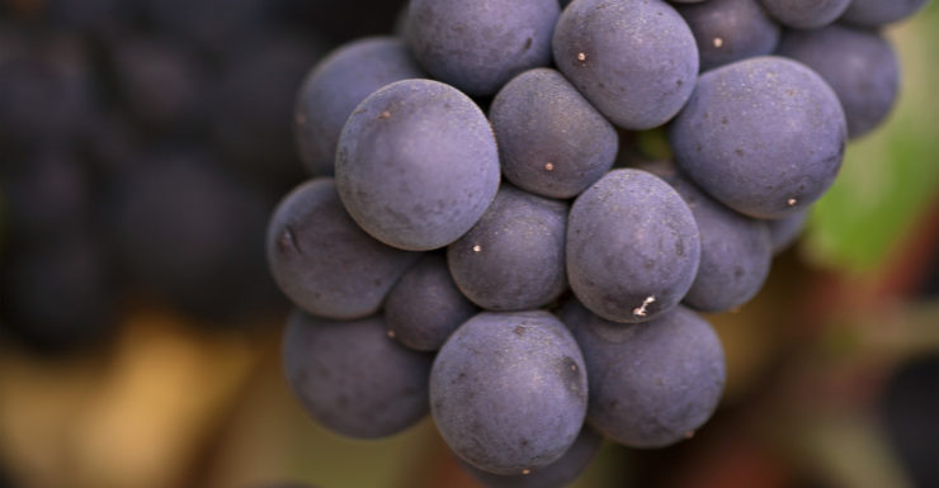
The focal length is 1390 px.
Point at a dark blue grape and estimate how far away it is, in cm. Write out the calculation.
Location: (761, 136)
Endpoints: (670, 132), (845, 140)
Span in the image = √((845 - 670)² + (140 - 132)²) = 175 px
Real span ≈ 1.6 cm
Distance = focal length · real span / span in the image = 1390 · 1.6 / 175 = 12.7 cm
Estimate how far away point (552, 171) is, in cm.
12.0
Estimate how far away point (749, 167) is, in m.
0.122
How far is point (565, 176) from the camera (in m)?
0.121
